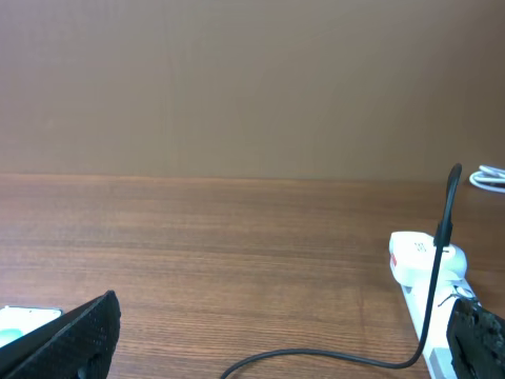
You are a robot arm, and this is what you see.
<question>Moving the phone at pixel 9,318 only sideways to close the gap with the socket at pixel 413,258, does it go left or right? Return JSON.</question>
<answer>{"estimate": "right"}</answer>
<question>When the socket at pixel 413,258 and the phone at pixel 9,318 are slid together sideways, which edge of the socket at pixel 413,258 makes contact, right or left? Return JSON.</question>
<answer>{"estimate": "left"}</answer>
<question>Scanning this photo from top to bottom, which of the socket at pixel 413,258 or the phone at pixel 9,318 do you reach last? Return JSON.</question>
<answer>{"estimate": "the phone"}</answer>
